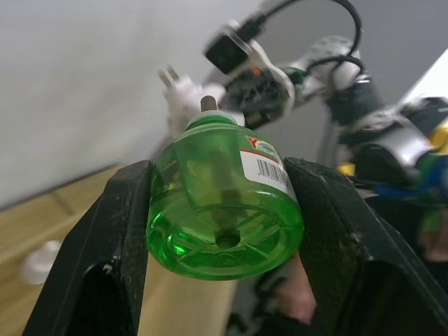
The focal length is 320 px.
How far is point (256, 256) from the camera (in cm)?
9.0
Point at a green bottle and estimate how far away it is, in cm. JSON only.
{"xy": [225, 220], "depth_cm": 7.9}
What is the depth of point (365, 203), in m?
0.07
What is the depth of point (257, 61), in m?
0.30
